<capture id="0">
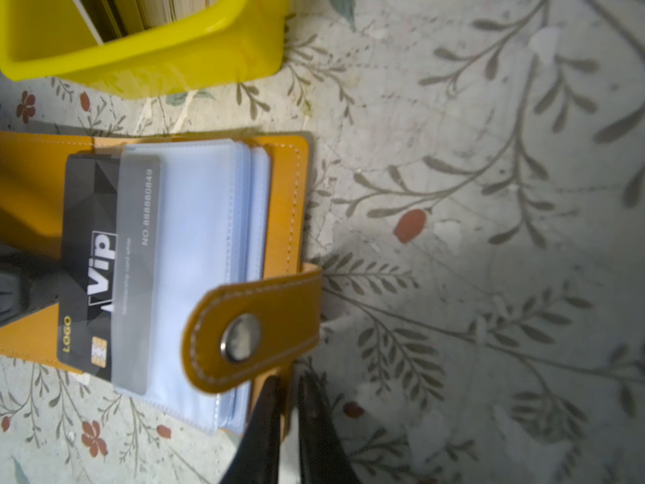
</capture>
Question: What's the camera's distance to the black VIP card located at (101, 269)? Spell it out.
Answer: Ten centimetres.

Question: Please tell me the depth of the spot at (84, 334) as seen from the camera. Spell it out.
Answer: Eleven centimetres.

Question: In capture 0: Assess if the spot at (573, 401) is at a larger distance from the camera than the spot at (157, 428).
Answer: No.

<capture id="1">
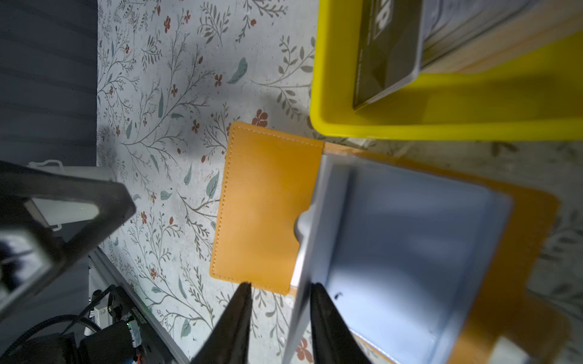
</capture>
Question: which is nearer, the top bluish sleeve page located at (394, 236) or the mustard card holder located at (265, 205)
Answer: The top bluish sleeve page.

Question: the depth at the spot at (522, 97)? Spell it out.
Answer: Nine centimetres.

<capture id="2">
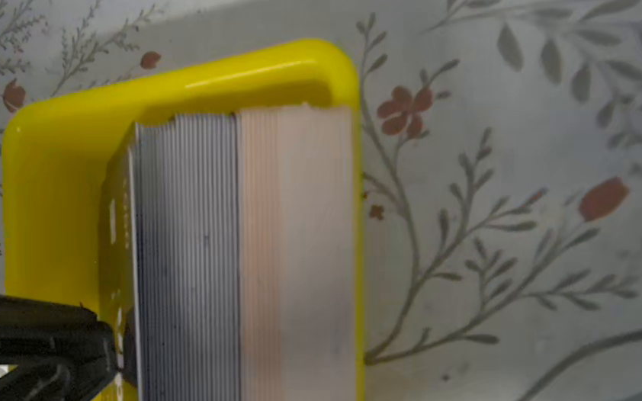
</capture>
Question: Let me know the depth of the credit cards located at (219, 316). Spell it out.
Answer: Eleven centimetres.

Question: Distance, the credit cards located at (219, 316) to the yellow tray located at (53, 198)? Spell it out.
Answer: Seven centimetres.

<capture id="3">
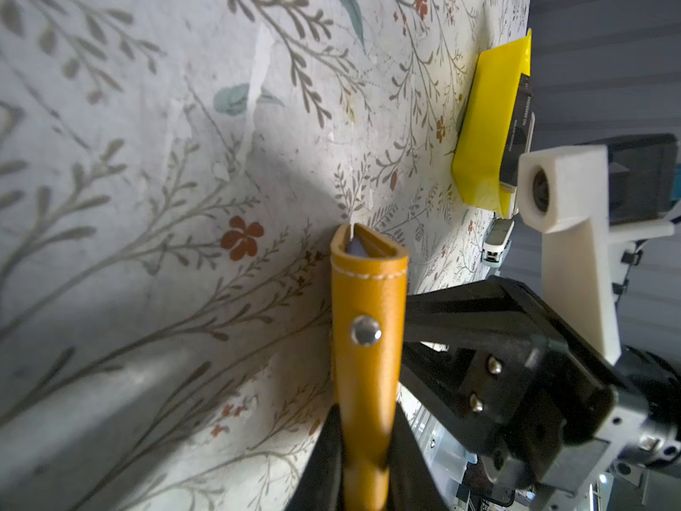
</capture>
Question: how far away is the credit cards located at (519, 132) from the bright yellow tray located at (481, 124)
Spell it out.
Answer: Four centimetres.

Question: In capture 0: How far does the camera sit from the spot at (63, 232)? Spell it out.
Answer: Eleven centimetres.

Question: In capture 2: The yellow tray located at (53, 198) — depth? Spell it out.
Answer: Fourteen centimetres.

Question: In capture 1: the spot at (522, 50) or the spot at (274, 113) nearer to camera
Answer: The spot at (522, 50).

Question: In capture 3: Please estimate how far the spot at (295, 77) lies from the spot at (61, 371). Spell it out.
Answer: Ten centimetres.

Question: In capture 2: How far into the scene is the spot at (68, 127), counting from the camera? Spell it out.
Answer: Thirteen centimetres.

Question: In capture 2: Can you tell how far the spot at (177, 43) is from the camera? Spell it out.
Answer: Seventeen centimetres.

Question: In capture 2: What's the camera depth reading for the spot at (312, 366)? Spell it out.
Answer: Eleven centimetres.

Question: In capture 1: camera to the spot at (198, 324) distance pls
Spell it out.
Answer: Twenty-three centimetres.

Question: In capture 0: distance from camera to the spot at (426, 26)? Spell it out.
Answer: Eight centimetres.

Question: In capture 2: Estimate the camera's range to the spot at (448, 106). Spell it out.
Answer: Sixteen centimetres.

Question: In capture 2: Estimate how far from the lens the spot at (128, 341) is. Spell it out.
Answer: Twelve centimetres.

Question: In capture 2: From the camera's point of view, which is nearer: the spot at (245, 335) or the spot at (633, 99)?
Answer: The spot at (245, 335).

